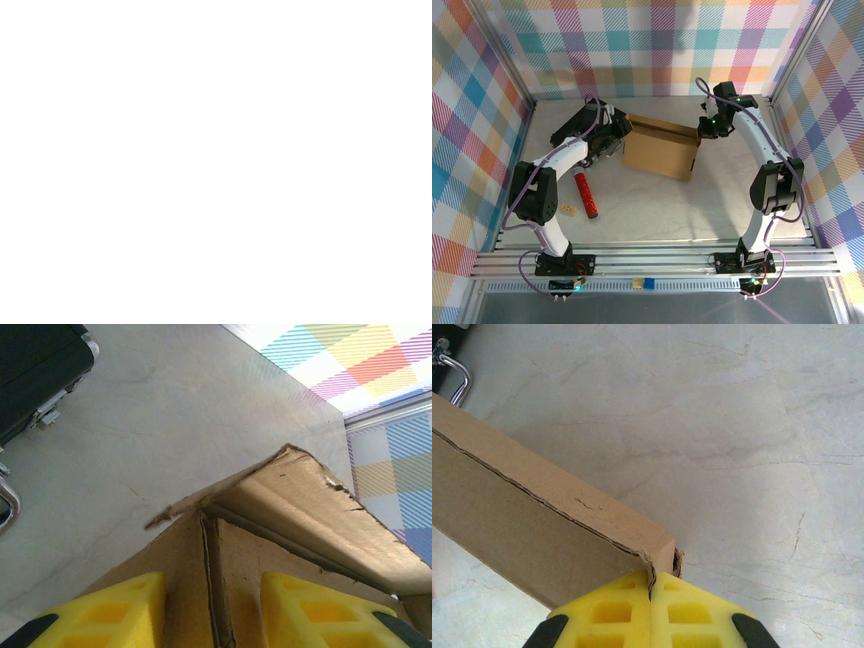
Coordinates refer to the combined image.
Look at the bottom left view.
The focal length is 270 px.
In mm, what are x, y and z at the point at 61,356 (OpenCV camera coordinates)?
(-88, -77, 154)

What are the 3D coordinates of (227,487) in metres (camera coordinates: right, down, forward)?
(0.006, 0.000, 0.101)

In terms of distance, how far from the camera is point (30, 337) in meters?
0.144

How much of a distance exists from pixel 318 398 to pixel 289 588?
1.974 ft

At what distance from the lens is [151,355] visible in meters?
0.284

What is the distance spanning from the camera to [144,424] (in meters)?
0.264

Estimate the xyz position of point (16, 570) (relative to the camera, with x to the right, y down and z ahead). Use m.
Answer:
(-0.130, 0.056, 0.175)

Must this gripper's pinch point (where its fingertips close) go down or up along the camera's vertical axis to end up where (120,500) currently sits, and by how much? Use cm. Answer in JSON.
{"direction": "up", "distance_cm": 2.3}

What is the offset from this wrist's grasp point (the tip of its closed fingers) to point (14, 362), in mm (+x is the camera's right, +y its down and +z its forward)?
(-104, -100, 44)

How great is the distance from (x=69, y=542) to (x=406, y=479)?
0.735 metres

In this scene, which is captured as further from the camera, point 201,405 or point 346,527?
point 201,405

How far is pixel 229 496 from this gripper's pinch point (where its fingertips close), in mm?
34

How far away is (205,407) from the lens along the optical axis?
0.330m

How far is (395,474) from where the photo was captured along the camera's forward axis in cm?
66.0

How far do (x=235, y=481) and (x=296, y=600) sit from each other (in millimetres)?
46

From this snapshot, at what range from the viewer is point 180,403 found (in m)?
0.302

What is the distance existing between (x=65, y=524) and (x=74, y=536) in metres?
0.011

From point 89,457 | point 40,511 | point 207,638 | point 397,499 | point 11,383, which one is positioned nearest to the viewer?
point 207,638

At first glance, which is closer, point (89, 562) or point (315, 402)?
point (89, 562)

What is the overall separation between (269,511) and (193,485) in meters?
0.185

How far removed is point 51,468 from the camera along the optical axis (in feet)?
0.655

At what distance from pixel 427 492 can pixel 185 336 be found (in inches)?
25.06

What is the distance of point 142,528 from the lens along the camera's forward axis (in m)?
0.243

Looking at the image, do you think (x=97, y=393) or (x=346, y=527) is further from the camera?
(x=97, y=393)

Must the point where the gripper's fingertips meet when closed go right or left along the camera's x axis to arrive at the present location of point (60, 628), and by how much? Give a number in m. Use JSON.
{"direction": "left", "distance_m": 0.035}

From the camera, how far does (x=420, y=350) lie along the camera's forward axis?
18.42 inches

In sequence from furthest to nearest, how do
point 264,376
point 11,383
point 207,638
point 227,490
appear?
point 264,376 > point 11,383 > point 227,490 > point 207,638
